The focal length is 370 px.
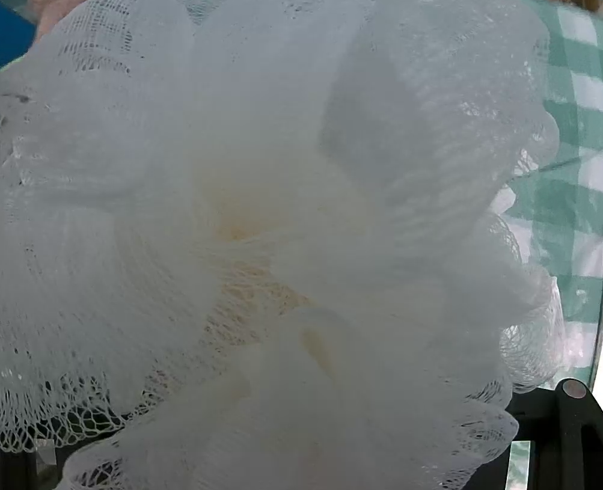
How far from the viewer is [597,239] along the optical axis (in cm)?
18.9

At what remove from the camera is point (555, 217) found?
19.7 centimetres

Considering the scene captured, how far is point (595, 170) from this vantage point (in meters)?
0.190

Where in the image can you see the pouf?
(237, 186)

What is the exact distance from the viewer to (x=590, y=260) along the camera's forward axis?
19.0cm

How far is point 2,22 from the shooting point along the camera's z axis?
217 mm

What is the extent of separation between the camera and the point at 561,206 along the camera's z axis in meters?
0.196

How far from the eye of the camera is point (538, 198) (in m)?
0.199

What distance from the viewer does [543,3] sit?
0.196m
